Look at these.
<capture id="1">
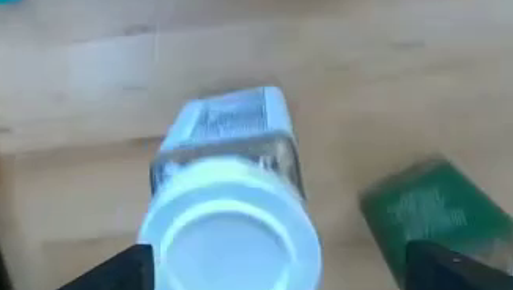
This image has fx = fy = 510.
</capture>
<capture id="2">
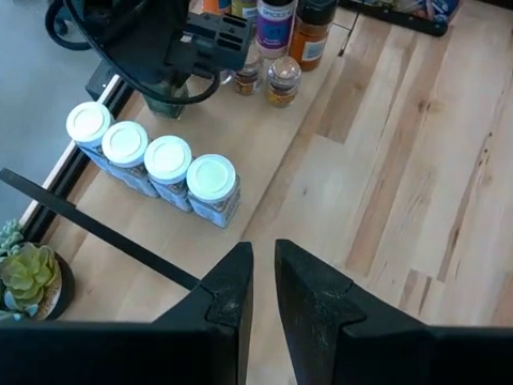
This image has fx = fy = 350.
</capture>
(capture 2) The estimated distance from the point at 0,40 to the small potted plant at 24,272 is 1644 millimeters.
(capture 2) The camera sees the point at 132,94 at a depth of 506 millimeters.
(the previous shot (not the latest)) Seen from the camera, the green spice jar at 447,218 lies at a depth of 175 millimeters.
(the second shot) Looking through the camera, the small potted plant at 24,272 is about 349 millimeters away.
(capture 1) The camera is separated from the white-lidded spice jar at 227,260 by 116 millimeters.
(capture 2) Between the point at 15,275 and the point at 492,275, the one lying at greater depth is the point at 492,275.
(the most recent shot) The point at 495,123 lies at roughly 511 millimeters from the camera.
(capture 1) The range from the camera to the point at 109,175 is 224 millimeters.
